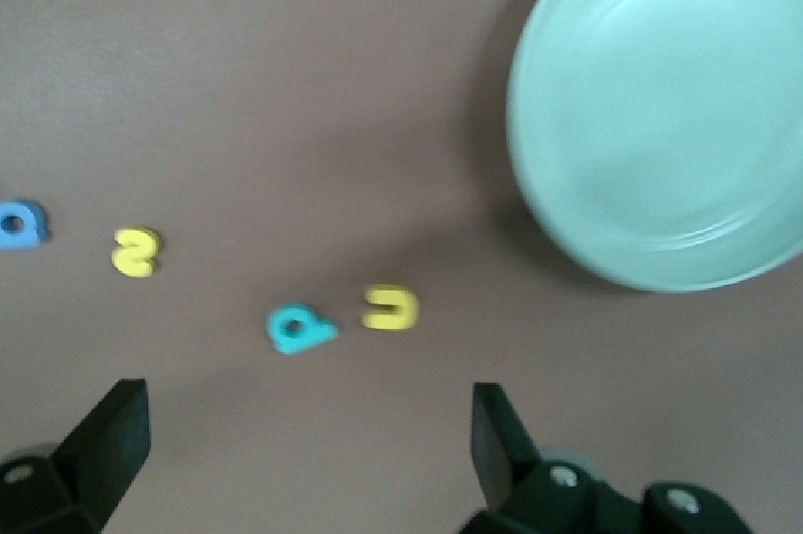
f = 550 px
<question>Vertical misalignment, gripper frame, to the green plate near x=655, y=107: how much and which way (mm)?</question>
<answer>91 millimetres up</answer>
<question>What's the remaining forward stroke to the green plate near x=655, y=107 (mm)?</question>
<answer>about 131 millimetres</answer>
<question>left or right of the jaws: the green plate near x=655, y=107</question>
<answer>right</answer>
